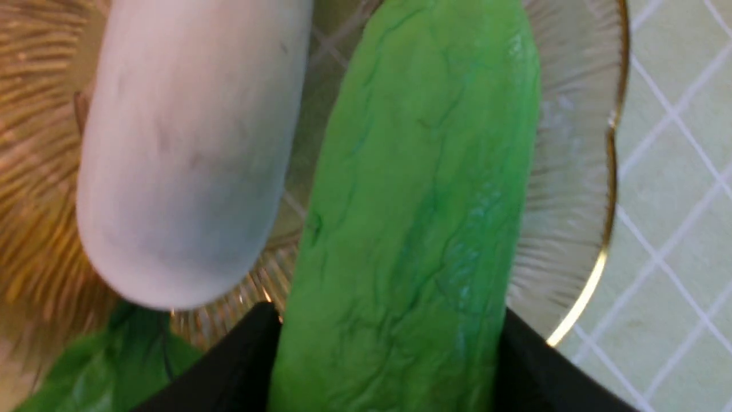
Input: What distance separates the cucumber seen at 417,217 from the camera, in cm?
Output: 8.4 centimeters.
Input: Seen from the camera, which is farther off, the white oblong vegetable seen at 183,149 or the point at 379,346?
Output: The white oblong vegetable seen at 183,149.
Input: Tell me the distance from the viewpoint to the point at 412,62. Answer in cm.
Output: 8.9 centimeters.
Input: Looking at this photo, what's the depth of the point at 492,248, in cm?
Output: 8.8 centimeters.
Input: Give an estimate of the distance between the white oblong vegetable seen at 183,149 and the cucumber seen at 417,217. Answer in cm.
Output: 6.1 centimeters.
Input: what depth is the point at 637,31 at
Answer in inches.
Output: 8.6 inches.
